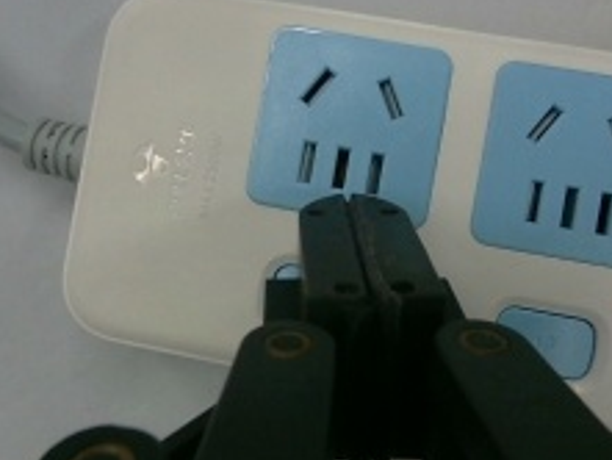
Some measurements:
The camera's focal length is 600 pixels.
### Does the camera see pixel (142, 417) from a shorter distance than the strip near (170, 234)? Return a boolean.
false

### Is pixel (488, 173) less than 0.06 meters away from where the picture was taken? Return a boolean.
false

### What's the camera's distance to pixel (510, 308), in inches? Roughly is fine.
4

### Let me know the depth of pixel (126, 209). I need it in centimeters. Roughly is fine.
12

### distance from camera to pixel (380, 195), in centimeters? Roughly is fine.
11

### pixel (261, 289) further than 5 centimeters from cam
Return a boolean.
true

